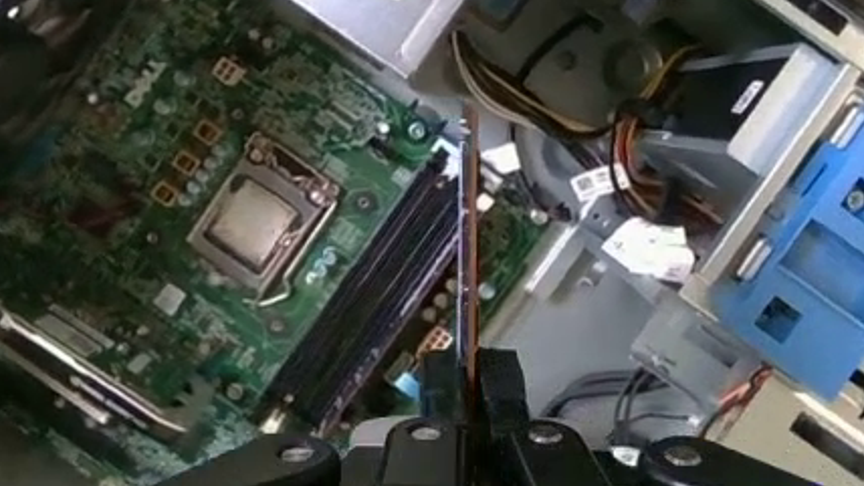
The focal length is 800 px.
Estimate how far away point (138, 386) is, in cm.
32.9
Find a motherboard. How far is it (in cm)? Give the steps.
Position in the image: (223, 192)
Opposite edges: (17, 420), (370, 83)
Apparent span = √((370 − 17)² + (420 − 83)²) = 488 px
Actual span ≈ 24.5 cm
Distance from the camera = focal length × actual span / apparent span = 800 × 24.5 / 488 = 40.2 cm
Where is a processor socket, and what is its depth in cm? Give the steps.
Position in the image: (271, 206)
Opposite edges: (229, 278), (302, 161)
Apparent span = √((302 − 229)² + (278 − 161)²) = 138 px
Actual span ≈ 6.7 cm
Distance from the camera = focal length × actual span / apparent span = 800 × 6.7 / 138 = 38.8 cm
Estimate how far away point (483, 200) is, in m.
0.368
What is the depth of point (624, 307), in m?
0.406
